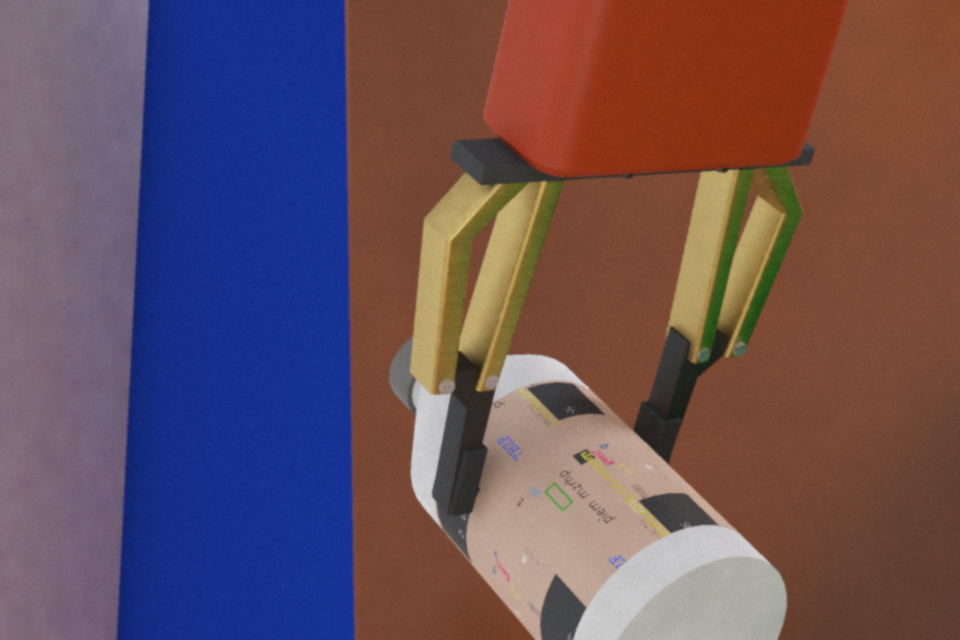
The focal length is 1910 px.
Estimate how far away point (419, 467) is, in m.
0.605
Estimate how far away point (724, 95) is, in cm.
52.4
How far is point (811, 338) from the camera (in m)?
0.789
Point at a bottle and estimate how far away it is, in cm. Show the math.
Position in the image: (590, 519)
Edges: (494, 590), (641, 439)
Size in the image = sqrt((641 - 494)^2 + (590 - 439)^2) = 211 px
Real size: about 6.4 cm
Depth = focal length * real size / size in the image = 1910 * 6.4 / 211 = 57.9 cm
